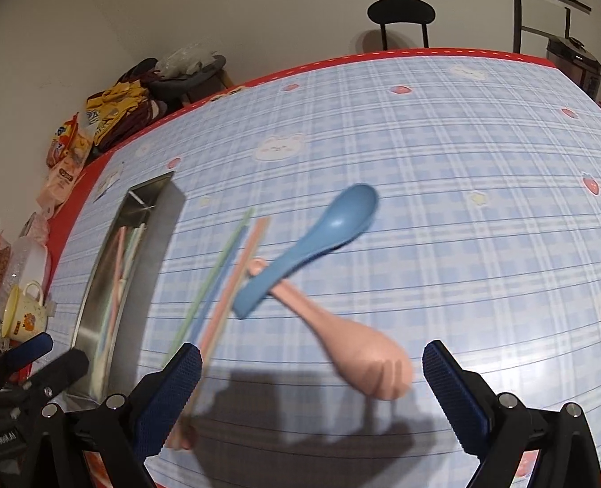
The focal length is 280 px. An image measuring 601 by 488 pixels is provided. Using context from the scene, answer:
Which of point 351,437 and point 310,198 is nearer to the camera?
point 351,437

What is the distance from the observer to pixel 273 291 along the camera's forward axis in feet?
0.672

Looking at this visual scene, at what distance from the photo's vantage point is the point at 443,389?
0.079 meters

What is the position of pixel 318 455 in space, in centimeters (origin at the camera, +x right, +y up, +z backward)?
(1.1, -13.7, -13.9)

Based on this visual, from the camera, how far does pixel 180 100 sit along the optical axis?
0.929m

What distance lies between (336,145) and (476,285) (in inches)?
7.95

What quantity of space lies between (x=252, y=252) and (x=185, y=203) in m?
0.141

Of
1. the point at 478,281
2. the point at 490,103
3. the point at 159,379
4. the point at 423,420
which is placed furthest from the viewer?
the point at 490,103

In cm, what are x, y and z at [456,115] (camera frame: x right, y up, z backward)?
(18.1, 15.6, -26.2)

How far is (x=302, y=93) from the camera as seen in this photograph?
0.381 metres

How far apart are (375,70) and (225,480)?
53.8 cm

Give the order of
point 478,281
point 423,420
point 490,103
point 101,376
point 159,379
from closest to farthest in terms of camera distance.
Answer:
point 159,379 < point 423,420 < point 478,281 < point 101,376 < point 490,103

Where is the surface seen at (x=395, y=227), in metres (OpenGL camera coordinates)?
(0.076, 0.014, -0.212)

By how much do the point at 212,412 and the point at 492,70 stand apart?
583 mm

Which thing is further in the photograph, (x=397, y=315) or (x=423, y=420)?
(x=397, y=315)

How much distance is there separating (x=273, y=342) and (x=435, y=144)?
9.55 inches

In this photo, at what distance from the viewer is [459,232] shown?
0.190 meters

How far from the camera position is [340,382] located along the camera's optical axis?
0.535 feet

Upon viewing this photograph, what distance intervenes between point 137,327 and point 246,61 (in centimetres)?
122.8

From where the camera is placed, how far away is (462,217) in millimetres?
196

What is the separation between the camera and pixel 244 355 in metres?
0.194

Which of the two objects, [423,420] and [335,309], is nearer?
[423,420]

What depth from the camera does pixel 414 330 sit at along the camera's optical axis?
6.52 inches
